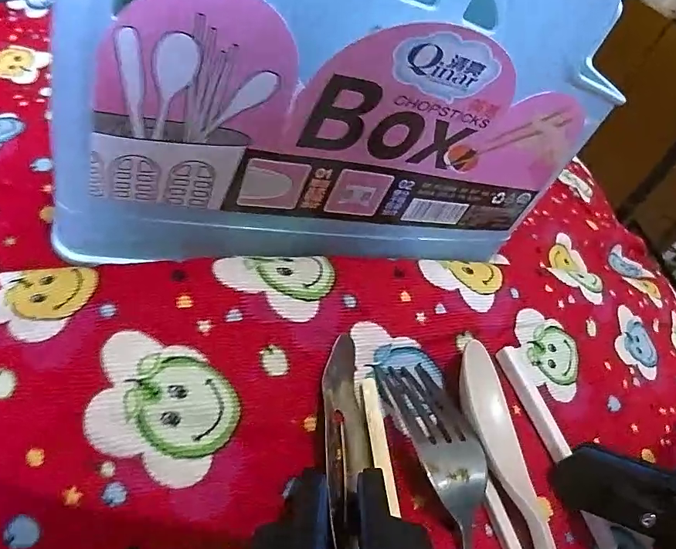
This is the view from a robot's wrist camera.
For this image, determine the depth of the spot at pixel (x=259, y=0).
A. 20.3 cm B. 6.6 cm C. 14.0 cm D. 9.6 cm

D. 9.6 cm

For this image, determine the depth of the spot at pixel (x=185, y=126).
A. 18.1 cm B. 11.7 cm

B. 11.7 cm

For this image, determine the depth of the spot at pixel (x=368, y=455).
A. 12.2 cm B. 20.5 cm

A. 12.2 cm

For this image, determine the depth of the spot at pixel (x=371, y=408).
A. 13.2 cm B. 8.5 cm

A. 13.2 cm

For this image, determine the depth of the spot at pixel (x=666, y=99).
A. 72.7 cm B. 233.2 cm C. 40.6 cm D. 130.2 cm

A. 72.7 cm

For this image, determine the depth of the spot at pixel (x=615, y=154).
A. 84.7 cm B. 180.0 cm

A. 84.7 cm

